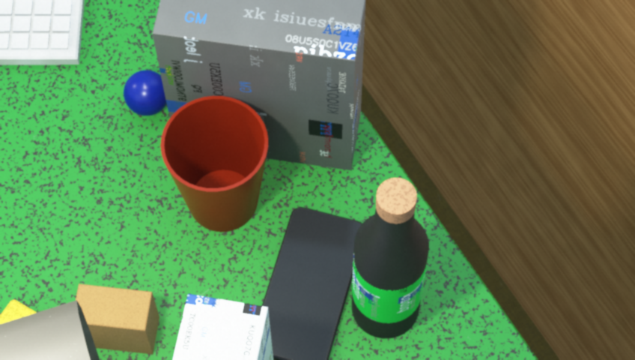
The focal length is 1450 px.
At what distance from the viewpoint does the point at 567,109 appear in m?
1.756

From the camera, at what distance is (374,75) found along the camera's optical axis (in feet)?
7.809

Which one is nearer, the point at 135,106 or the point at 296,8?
the point at 296,8

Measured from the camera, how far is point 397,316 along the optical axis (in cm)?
122.4

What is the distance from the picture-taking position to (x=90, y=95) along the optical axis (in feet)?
4.521

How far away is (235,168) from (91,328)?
209 mm

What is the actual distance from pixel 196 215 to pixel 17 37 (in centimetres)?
26.3

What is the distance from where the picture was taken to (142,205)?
132.8 centimetres

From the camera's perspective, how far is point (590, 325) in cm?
205.6

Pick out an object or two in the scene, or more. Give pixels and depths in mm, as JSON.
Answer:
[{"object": "box", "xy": [271, 68], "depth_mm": 1194}, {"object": "ball", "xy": [144, 93], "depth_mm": 1333}]

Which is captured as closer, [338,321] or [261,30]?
[261,30]

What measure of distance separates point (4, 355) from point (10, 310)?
587 mm

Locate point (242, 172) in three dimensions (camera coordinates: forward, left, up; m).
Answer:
(1.331, 0.068, 0.007)

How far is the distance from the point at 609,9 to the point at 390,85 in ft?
2.697

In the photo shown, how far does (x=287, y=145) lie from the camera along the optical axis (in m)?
1.317

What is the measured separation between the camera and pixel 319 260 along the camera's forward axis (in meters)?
1.295

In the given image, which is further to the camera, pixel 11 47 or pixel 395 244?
pixel 11 47

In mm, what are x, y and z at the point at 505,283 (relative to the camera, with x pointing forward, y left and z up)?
(2305, -298, -165)
